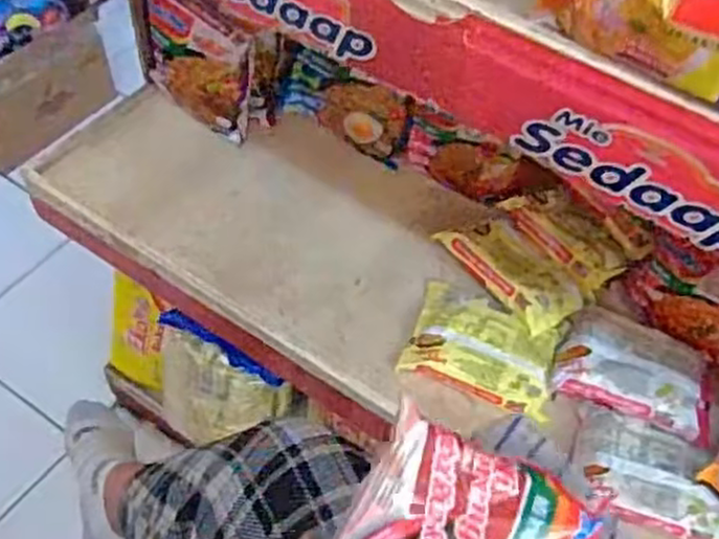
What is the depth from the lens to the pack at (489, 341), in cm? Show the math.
Edges: (406, 343), (551, 396)
Real span across the view ~ 14.2 cm
Span in pixels = sqrt((551 - 406)**2 + (396 - 343)**2) = 154 px
Focal length ~ 770 px
Depth = focal length * real span / span in pixels = 770 * 14.2 / 154 = 71.0 cm
